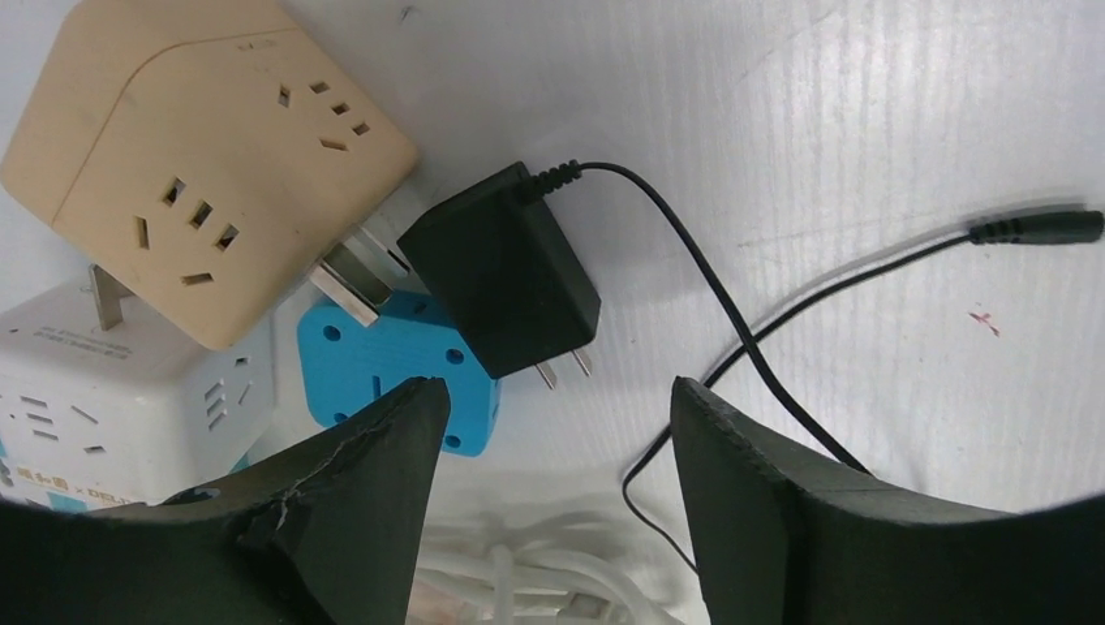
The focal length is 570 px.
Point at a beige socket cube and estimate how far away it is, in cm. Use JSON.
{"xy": [196, 155], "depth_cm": 11.2}
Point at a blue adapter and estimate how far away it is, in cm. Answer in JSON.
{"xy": [391, 363], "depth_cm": 18.3}
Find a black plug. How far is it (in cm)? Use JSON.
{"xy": [503, 267], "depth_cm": 14.7}
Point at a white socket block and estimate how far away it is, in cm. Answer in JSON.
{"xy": [117, 384], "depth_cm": 14.9}
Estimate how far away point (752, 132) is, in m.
0.146
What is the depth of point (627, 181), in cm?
15.7
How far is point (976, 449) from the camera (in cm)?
18.1
